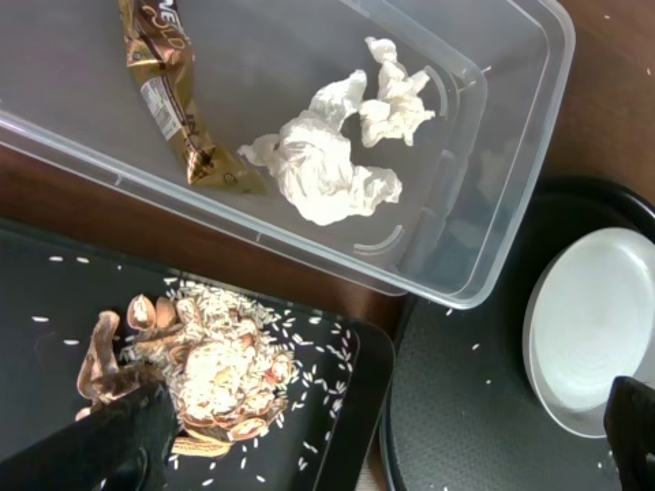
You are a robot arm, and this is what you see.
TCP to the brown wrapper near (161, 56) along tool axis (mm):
182
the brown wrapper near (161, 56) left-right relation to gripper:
left
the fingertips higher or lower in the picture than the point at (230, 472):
higher
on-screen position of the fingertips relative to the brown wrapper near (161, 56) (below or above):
below
